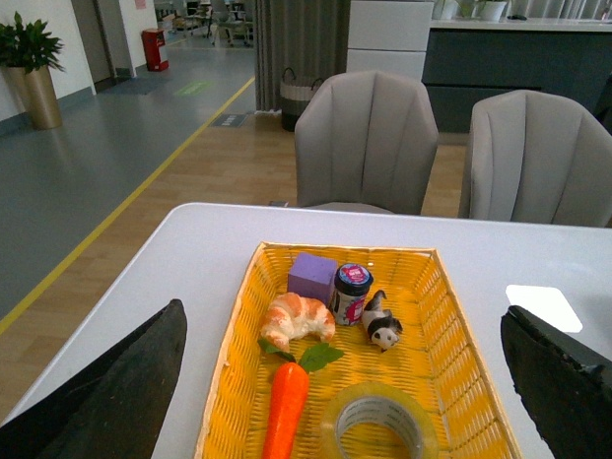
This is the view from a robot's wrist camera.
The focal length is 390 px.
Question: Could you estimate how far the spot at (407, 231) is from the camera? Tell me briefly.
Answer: Maybe 79.3 centimetres.

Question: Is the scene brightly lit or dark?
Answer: Brightly lit

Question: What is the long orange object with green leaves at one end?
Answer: A toy carrot

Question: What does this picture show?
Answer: A yellow-orange bin holding a carrot, a croissant, a roll of tape, a jar, a purple block and a small panda figure sits on a white table, with grey chairs and an office-like space behind it.

